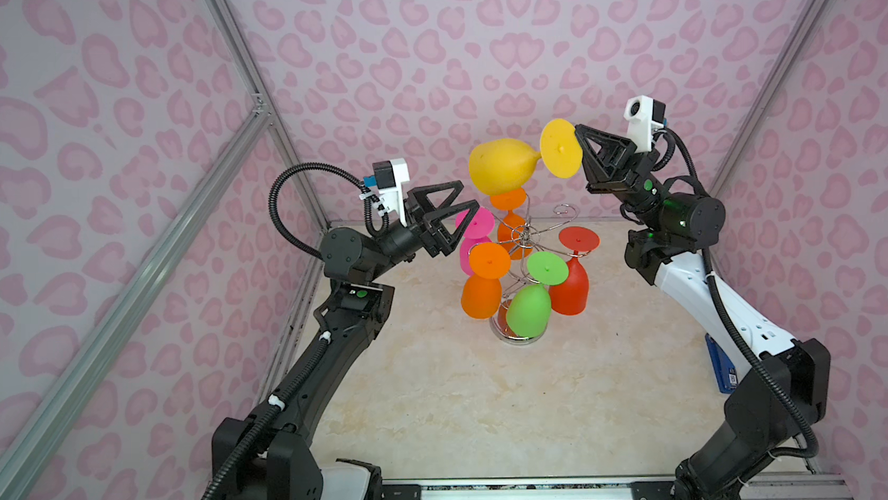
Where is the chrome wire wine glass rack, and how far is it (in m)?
(523, 239), 0.760 m
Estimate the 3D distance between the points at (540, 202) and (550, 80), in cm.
37.6
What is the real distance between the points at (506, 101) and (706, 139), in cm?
54.8
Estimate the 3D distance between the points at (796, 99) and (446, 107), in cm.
80.0
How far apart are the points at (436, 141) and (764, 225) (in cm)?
87.3
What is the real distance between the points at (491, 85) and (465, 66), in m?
0.074
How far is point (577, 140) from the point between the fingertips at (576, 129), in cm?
1.4
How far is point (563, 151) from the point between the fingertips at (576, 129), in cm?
3.8
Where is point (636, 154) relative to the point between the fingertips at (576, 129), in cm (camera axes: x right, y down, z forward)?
8.5, 2.9, 1.7
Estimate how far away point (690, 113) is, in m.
0.993
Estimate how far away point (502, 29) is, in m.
0.854
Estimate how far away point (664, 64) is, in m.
0.909
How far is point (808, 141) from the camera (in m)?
0.856
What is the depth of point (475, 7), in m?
0.821
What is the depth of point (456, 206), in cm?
56.3
